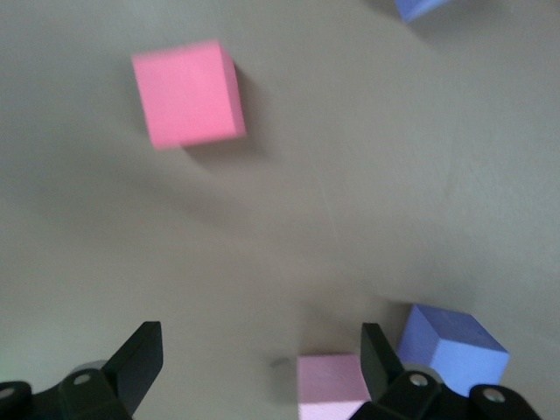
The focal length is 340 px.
> Pushed sideways the long way to the frame's border, which border does the purple block at (454, 350) hit, left or right?
Left.
> If I put my fingers on the left side of the pink block at (329, 384), from the camera's view, are they between the pink block at (329, 384) and the purple block at (454, 350)?
No.
